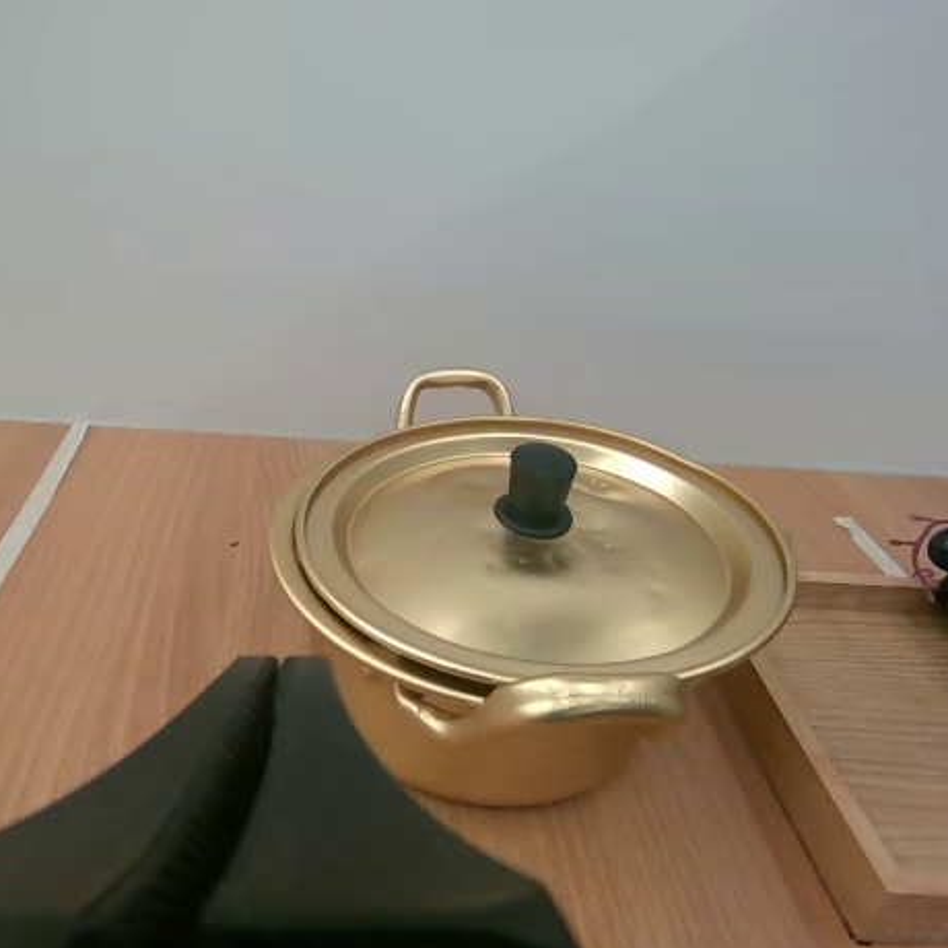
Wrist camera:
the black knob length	3.4cm
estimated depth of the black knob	26.7cm
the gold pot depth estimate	24.1cm
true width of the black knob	2.0cm
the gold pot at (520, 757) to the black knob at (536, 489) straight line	8.5cm
